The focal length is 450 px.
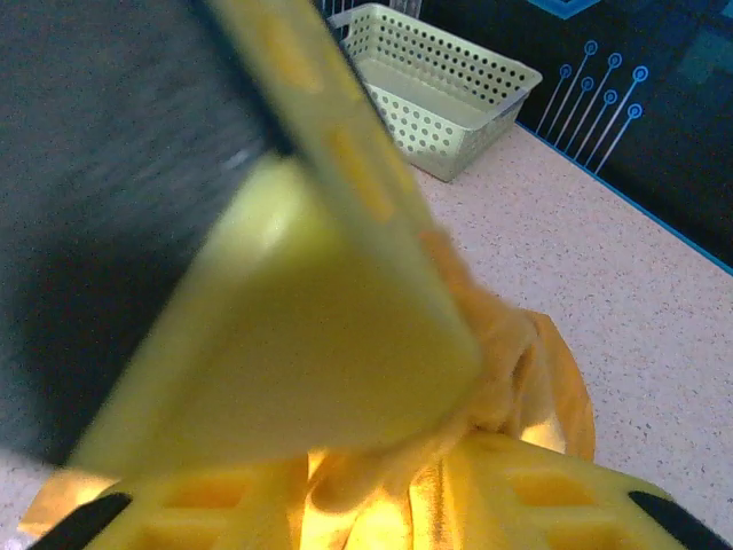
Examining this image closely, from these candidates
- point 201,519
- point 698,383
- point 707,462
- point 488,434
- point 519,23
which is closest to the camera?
point 201,519

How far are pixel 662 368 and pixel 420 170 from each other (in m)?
0.339

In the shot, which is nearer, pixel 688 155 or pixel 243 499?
pixel 243 499

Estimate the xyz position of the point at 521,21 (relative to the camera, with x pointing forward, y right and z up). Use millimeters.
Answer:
(626, 216, 364)

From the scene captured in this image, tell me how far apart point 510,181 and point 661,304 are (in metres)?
0.223

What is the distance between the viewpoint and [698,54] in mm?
482

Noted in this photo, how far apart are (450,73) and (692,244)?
400 mm

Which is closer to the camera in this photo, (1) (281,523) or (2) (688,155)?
(1) (281,523)

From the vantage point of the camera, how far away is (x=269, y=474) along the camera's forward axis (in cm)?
7.0

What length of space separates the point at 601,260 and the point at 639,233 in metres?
0.085

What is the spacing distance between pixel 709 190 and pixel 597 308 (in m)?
0.230

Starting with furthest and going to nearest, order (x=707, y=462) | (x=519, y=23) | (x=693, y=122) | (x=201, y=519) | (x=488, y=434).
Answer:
(x=519, y=23)
(x=693, y=122)
(x=707, y=462)
(x=488, y=434)
(x=201, y=519)

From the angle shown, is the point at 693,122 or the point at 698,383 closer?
the point at 698,383

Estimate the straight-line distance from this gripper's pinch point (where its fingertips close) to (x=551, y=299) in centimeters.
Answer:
40.6

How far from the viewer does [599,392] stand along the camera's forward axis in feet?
1.287

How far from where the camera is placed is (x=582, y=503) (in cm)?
6.4

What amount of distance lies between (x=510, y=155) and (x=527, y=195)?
0.083 meters

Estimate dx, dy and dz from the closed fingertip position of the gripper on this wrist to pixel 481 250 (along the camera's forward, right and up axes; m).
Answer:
(0.395, 0.122, 0.066)

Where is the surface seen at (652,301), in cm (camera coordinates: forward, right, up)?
(46.9, 30.0, -2.4)

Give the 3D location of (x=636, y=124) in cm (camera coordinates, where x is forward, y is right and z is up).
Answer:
(56.0, 33.8, 19.6)

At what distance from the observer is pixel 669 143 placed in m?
0.538

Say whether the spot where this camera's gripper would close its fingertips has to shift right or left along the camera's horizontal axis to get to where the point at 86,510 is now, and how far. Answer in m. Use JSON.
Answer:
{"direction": "left", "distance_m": 0.040}

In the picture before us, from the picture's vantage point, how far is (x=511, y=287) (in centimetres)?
45.9

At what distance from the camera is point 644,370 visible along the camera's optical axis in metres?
0.412

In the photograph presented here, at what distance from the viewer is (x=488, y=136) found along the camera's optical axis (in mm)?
569

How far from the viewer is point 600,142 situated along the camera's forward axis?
60.5 centimetres

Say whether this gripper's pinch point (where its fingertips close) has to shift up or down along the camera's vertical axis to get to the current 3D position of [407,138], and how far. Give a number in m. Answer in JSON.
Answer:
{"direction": "up", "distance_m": 0.206}
